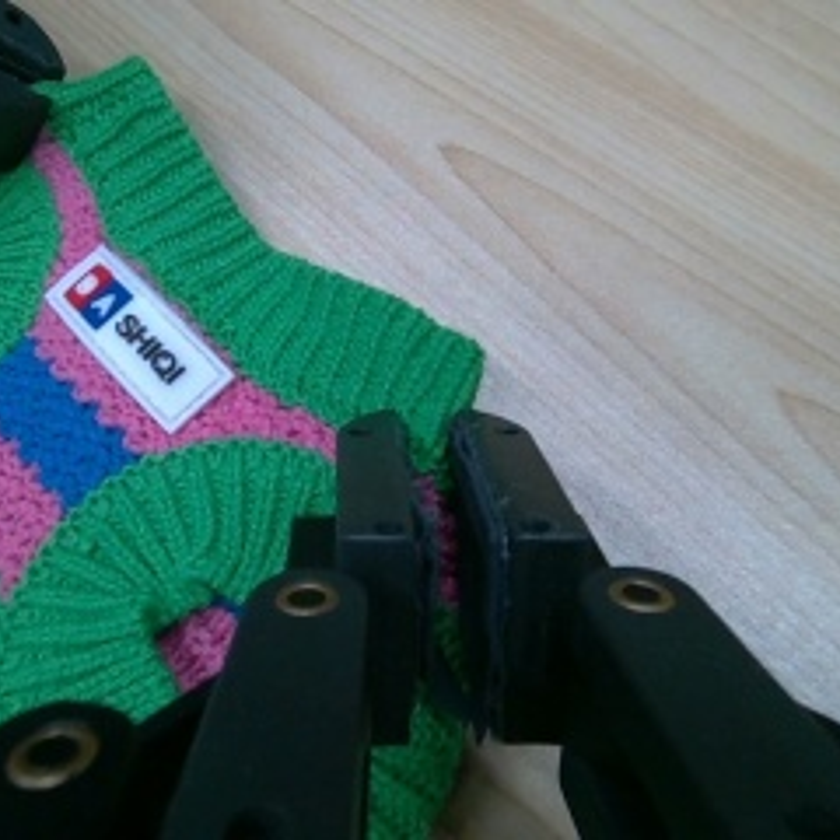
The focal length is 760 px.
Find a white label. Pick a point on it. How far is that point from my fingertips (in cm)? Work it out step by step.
Where the fingertips would meet: at (422, 463), depth: about 11.2 cm
White label: at (120, 316), depth: about 11.6 cm
Ahead = object depth - fingertip depth = 11.6 - 11.2 = 0.4 cm
Right of the fingertips: about -4.6 cm
Down from the fingertips: about -2.2 cm
Total distance = sqrt(ahead^2 + right^2 + down^2) = sqrt(0.4^2 + (-4.6)^2 + (-2.2)^2) = 5.1 cm
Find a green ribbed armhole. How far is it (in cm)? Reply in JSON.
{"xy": [351, 355], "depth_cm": 10.4}
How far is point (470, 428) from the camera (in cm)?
9.3
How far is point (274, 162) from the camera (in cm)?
15.3
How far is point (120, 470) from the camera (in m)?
0.10
